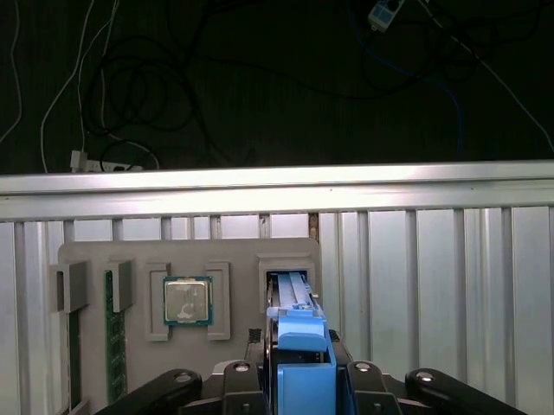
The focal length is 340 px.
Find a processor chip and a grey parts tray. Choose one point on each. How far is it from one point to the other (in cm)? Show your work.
Processor chip: pixel (187, 296), depth ~ 25.8 cm
Grey parts tray: pixel (237, 264), depth ~ 27.0 cm
Gap across the image ~ 4.3 cm
Depth gap = 27.0 - 25.8 = 1.2 cm
Total distance = sqrt(gap across the image**2 + depth gap**2) = sqrt(4.3**2 + 1.2**2) = 4.5 cm
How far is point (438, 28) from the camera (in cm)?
111.7
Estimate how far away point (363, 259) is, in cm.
28.0
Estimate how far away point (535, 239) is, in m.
0.281
